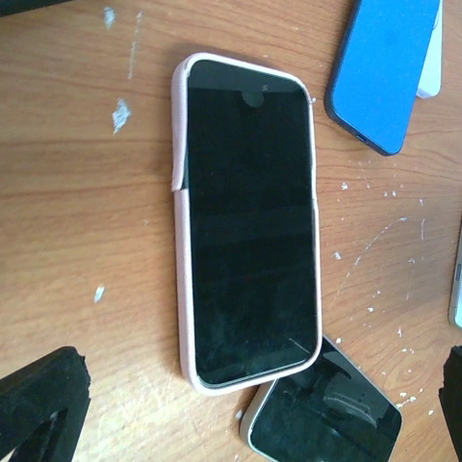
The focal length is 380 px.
To center the pale pink phone case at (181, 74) on the gripper's axis, what sideways and vertical motion is required? Round it. Write numbers in words. -> Left by four centimetres; up by seven centimetres
Hey, is the blue phone within 40 centimetres of your fingertips right now? (yes/no) -> Yes
Along the approach direction, how far must the gripper still advance to reach the pale pink phone case? Round it. Write numbers in words. -> Ten centimetres
